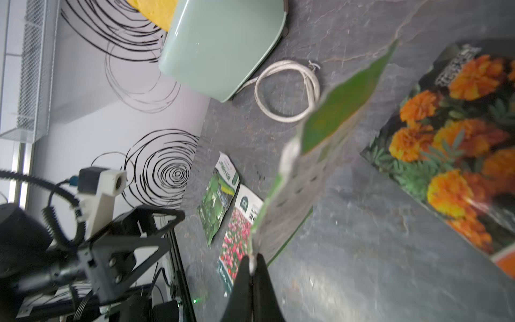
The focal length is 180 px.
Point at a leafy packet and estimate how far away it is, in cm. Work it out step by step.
Position in the image: (222, 186)
Edges: (204, 230), (231, 163)
Apparent size = sqrt((231 - 204)**2 + (230 - 163)**2) = 72 px
Actual size ~ 17.3 cm
Distance = focal length * actual size / apparent size = 180 * 17.3 / 72 = 43.2 cm
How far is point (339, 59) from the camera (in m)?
0.222
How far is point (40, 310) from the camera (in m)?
0.549
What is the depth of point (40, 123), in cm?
39.9
